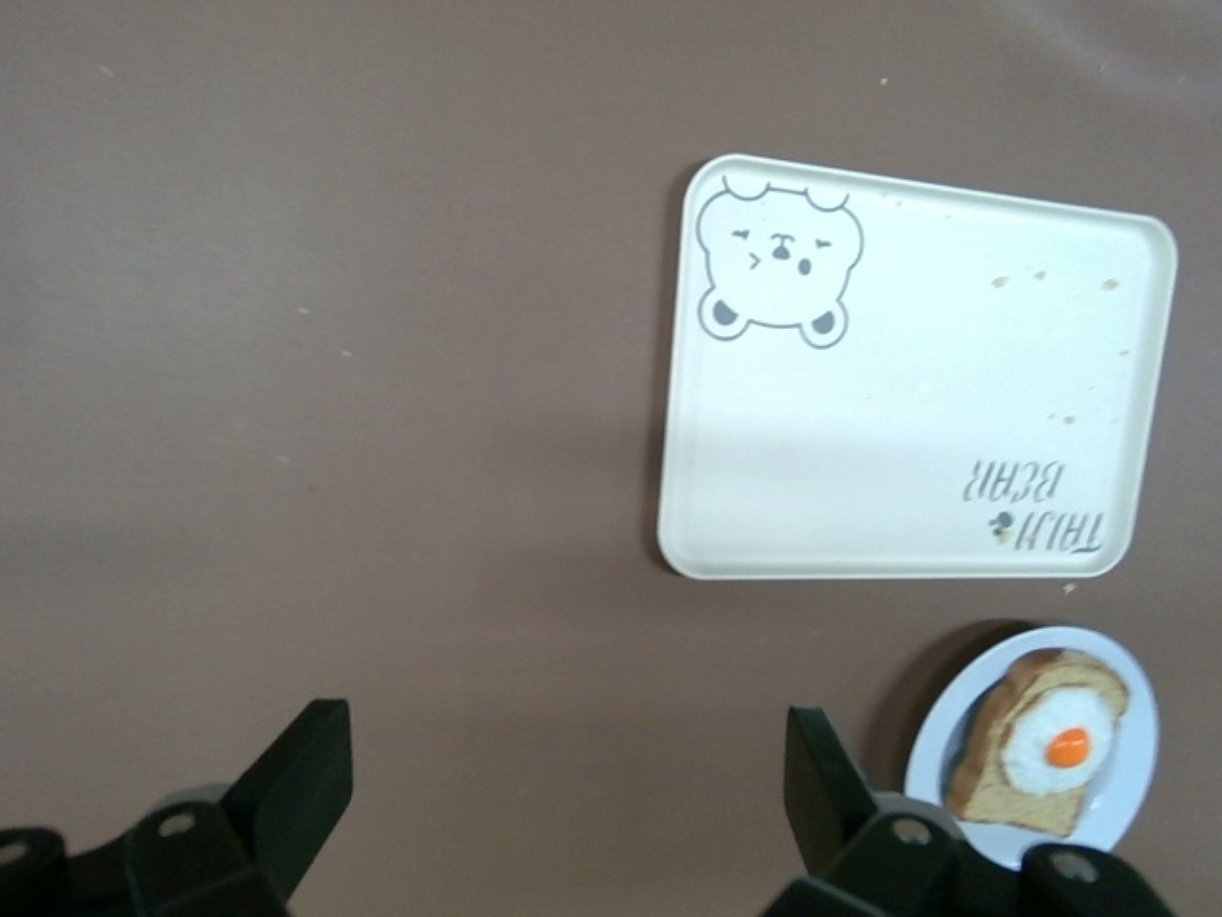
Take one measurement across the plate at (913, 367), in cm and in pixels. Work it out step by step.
Real span ≈ 26.8 cm
Opposite edges: (887, 576), (936, 186)
Span in the image = sqrt((936 - 887)^2 + (576 - 186)^2) = 393 px
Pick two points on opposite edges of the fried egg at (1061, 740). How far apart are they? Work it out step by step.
Real span ≈ 8.8 cm
Opposite edges: (1015, 787), (1103, 699)
Span in the image = sqrt((1103 - 1015)^2 + (787 - 699)^2) = 124 px
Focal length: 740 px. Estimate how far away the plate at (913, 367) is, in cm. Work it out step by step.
Distance = focal length * real span / span in the image = 740 * 26.8 / 393 = 50.5 cm
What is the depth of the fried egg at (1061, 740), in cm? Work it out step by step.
Distance = focal length * real span / span in the image = 740 * 8.8 / 124 = 52.5 cm
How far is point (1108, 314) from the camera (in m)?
0.535
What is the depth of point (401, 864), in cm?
47.5
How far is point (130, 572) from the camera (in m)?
0.414
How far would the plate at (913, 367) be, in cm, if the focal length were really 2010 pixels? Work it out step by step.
Distance = focal length * real span / span in the image = 2010 * 26.8 / 393 = 137.1 cm
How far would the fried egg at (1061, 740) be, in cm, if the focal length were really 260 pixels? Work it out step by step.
Distance = focal length * real span / span in the image = 260 * 8.8 / 124 = 18.5 cm
